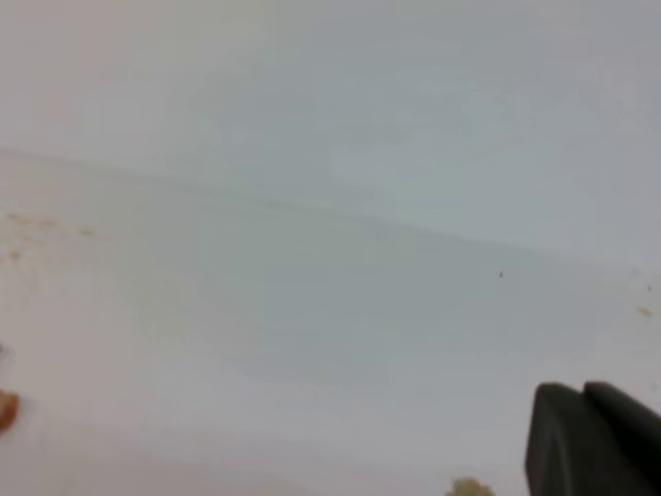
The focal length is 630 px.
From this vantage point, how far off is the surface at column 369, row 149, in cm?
approx. 57.4 cm
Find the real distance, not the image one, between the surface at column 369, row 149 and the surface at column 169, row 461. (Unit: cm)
approx. 34.4 cm
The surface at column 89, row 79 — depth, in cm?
approx. 53.4 cm
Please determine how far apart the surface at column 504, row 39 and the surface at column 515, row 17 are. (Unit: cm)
approx. 1.8 cm
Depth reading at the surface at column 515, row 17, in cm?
approx. 49.7 cm
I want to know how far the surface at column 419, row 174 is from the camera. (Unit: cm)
approx. 58.5 cm
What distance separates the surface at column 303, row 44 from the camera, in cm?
approx. 51.6 cm
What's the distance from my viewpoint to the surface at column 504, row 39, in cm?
approx. 50.7 cm
